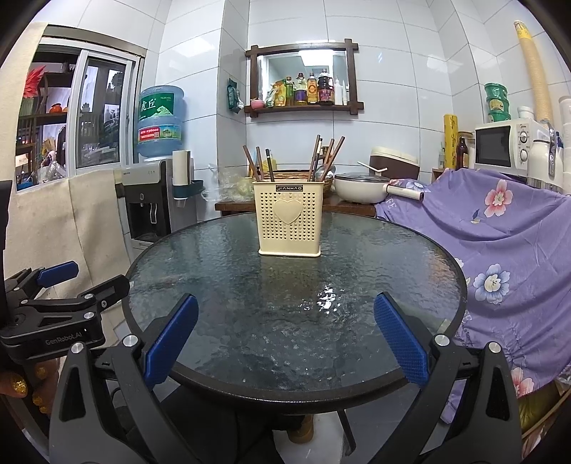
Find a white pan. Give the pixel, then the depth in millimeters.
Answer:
(360, 187), 932 millimeters

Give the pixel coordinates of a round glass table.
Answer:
(221,285)

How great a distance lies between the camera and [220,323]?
10.38 inches

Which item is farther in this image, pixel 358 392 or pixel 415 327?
pixel 358 392

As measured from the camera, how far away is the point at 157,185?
0.891 meters

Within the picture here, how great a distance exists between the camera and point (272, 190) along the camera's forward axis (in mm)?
427

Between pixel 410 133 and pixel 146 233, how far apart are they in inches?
67.90

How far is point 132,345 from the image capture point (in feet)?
0.199

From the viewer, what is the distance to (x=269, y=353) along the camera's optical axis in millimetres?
216

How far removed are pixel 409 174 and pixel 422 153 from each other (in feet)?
1.108

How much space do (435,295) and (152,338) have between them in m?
0.382

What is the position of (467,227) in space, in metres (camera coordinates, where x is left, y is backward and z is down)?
(-0.690, -0.619, -0.011)

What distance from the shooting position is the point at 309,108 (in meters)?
1.222

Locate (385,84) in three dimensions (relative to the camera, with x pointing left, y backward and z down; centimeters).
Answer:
(-66.3, -110.5, -96.0)

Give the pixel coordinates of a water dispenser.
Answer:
(150,200)

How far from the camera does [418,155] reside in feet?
3.944

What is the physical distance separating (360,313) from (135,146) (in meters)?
1.384

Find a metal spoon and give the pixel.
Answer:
(331, 171)

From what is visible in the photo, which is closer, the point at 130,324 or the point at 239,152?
the point at 130,324

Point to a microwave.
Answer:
[503,144]

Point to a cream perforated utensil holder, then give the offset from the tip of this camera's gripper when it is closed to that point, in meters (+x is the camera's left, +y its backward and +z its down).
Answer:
(289, 218), offset (-0.009, -0.312, -0.060)

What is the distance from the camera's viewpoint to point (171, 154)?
0.997 meters

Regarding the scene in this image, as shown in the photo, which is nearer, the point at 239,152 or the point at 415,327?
the point at 415,327
